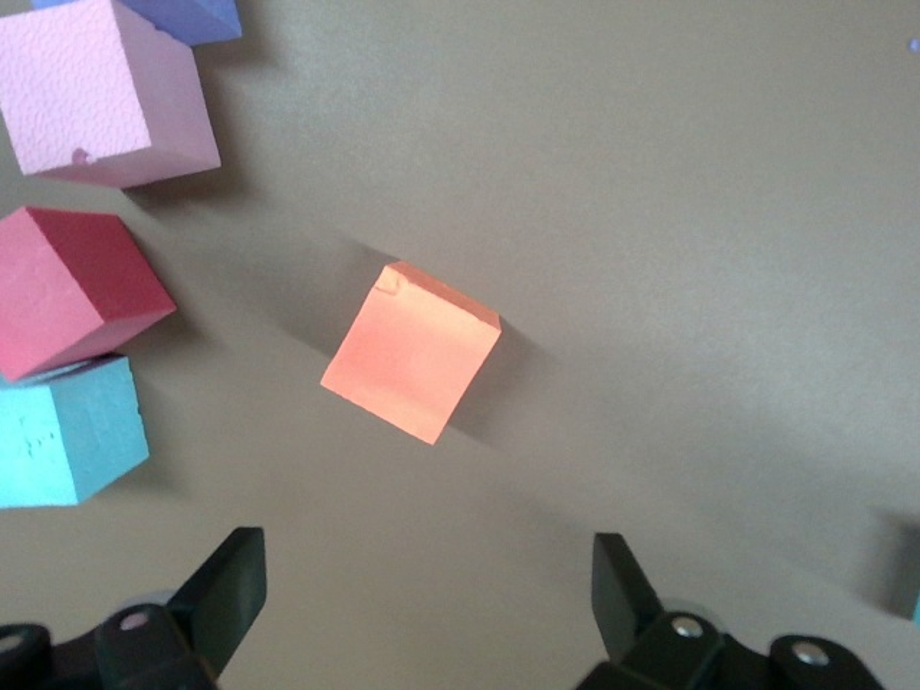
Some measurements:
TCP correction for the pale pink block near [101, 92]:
left 0.141 m; up 0.164 m
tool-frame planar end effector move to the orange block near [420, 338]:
left 0.009 m; up 0.060 m
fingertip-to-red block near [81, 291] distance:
0.205 m
